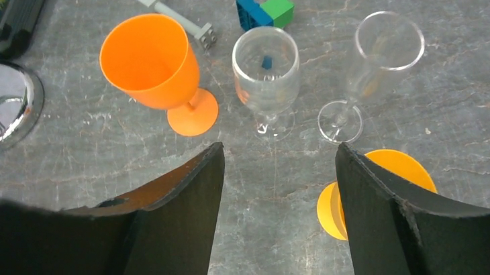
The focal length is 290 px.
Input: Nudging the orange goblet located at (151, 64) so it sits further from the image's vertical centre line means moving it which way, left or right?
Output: Left.
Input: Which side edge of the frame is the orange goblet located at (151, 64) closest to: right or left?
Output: Left.
